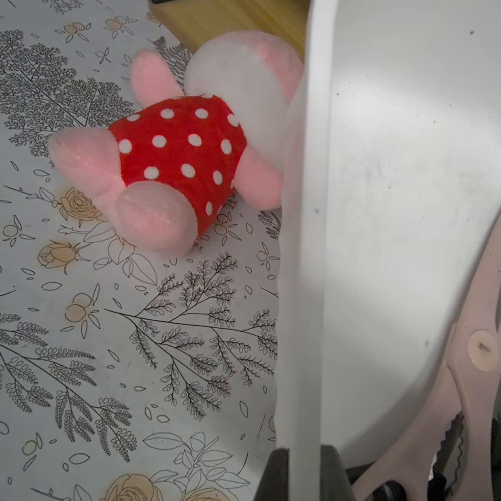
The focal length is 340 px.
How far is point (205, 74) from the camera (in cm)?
22.6
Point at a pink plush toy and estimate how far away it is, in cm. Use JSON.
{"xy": [157, 168], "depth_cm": 18.9}
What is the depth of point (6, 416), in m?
0.170
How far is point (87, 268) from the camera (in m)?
0.211
